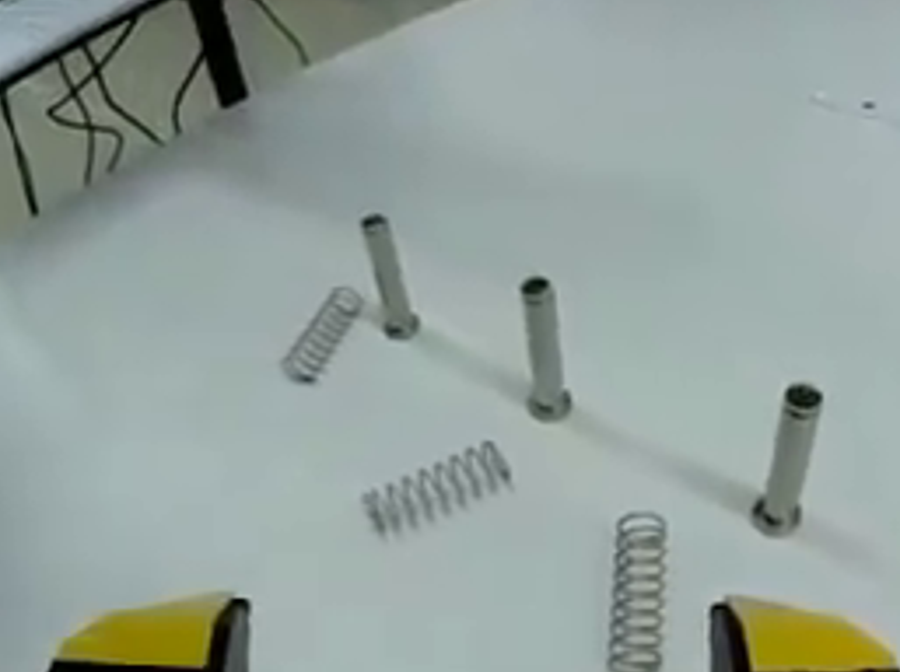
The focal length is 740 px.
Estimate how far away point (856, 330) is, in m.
0.29
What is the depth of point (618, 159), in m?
0.45
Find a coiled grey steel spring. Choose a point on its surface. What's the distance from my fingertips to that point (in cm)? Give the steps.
Where the fingertips would meet: pixel (483, 627), depth ≈ 12.5 cm
Coiled grey steel spring: pixel (446, 484), depth ≈ 26.3 cm
Forward = object depth - fingertip depth = 26.3 - 12.5 = 13.8 cm
Right of the fingertips ≈ -0.9 cm
Down from the fingertips ≈ 0.9 cm
Distance = √(forward² + right² + down²) = √(13.8² + (-0.9)² + 0.9²) = 13.9 cm
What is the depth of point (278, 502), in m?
0.27
